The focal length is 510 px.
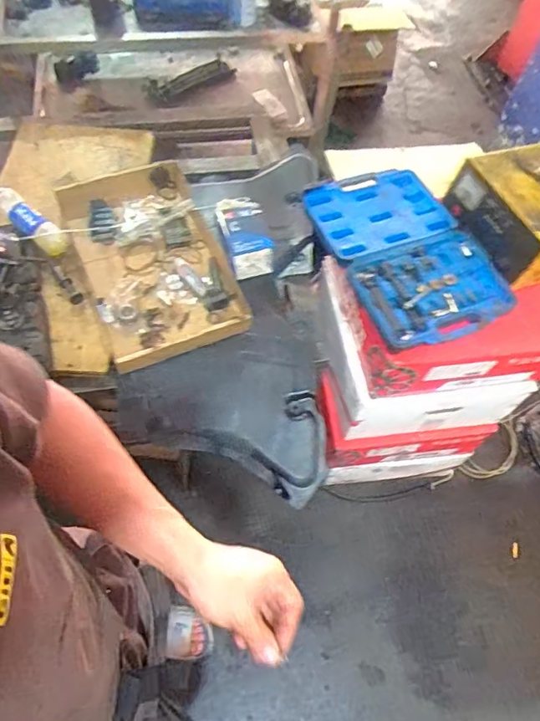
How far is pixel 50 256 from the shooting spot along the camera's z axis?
49.81 inches

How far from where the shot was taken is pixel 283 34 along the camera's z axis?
5.030 feet

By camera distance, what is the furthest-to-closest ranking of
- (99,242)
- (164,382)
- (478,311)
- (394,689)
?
(394,689), (99,242), (164,382), (478,311)

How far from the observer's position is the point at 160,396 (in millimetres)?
1130

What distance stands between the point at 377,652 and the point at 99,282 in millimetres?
1268

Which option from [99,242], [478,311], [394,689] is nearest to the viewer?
[478,311]

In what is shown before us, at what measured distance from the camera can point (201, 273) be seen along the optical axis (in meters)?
1.266

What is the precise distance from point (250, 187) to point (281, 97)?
58.4 centimetres

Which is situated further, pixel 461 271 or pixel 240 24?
pixel 240 24

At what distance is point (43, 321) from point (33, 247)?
0.210 metres

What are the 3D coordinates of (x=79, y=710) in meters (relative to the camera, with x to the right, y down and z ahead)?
(-0.139, 0.255, 0.374)

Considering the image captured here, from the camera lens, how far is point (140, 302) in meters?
1.213

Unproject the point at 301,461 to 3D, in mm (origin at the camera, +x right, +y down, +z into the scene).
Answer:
(69, 220, 1121)

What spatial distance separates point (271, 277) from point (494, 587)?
1.152 metres

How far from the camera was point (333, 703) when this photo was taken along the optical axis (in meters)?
1.394

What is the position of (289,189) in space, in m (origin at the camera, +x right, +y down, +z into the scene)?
(0.055, -0.481, 1.442)

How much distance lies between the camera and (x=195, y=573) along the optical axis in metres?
0.492

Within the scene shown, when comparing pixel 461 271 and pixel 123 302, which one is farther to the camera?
pixel 123 302

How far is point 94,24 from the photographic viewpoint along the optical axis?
5.311ft

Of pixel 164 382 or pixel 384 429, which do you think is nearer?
pixel 164 382

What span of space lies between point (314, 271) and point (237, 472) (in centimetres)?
68.5

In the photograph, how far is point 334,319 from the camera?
1231mm

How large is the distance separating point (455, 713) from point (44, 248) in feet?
5.313
